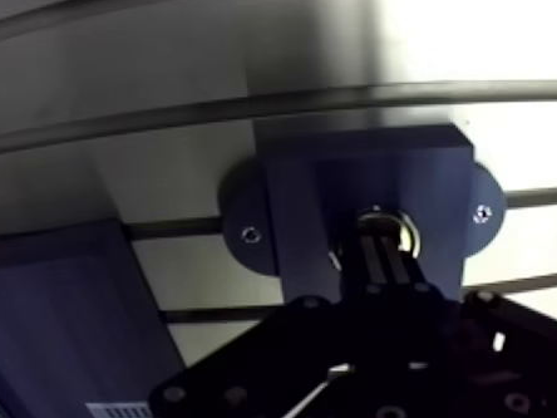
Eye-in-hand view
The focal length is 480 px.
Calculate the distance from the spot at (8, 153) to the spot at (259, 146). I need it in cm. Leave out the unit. 11.5
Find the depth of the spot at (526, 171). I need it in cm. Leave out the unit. 18.9
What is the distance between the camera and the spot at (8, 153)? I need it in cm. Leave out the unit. 19.2
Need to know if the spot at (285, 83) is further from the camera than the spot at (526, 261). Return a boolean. False
